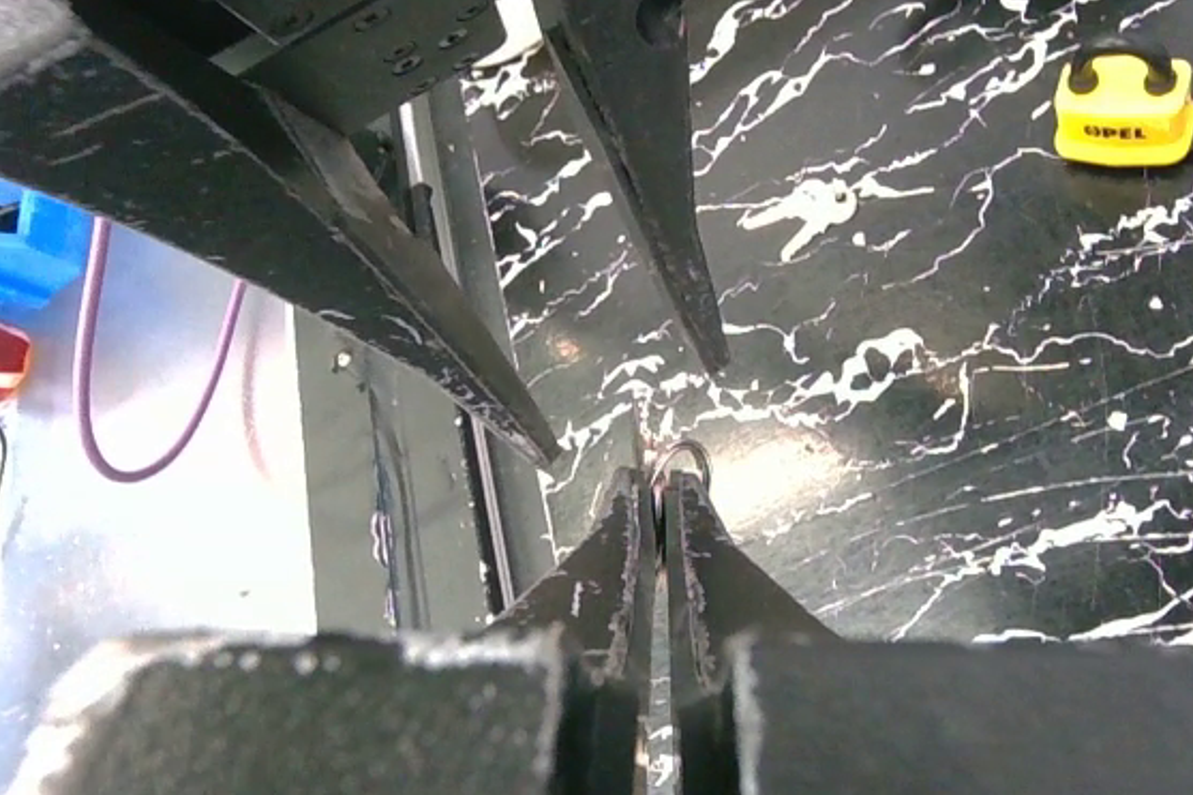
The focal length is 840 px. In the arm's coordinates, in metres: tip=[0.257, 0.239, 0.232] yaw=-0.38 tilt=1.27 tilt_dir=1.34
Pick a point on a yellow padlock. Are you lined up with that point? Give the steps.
Yellow padlock: at (1123, 99)
Where the gripper would land if lowered straight down: (915, 596)
Error right in the picture ~ 0.105 m
Error up in the picture ~ 0.170 m
Picture right, in the arm's axes = (cos(yaw), sin(yaw)) = (cos(-0.38), sin(-0.38)) = (0.929, -0.371)
Picture up, in the arm's axes = (-sin(yaw), cos(yaw)) = (0.371, 0.929)
Move = error right * picture right + error up * picture up = 0.105 * (0.929, -0.371) + 0.170 * (0.371, 0.929) = (0.161, 0.119) m
Target = tip + move = (0.257, 0.239) + (0.161, 0.119) = (0.418, 0.358) m
Distance to move = sqrt(0.161**2 + 0.119**2) = 0.200 m
Lined up (within 0.02 m)? 0.200 >= 0.02, so no
